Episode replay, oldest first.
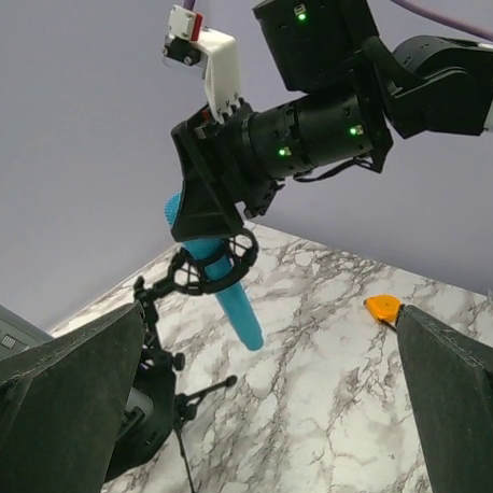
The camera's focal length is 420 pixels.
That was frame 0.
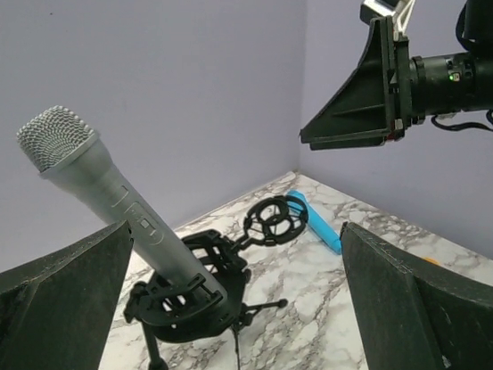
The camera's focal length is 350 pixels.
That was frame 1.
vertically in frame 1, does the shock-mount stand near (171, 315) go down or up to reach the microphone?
up
